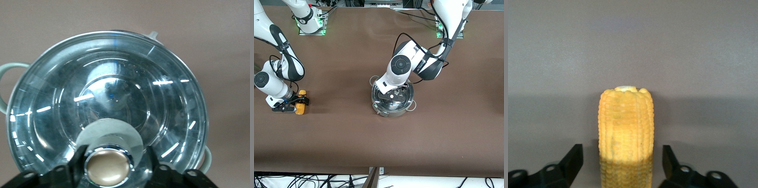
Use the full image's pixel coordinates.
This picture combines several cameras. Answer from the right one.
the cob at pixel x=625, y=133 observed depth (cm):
12.1
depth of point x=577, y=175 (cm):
17.4
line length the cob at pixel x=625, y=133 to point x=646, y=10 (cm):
12.5
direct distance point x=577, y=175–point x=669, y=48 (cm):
17.6
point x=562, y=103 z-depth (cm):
16.8
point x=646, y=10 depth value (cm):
15.6
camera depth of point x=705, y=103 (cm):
16.0
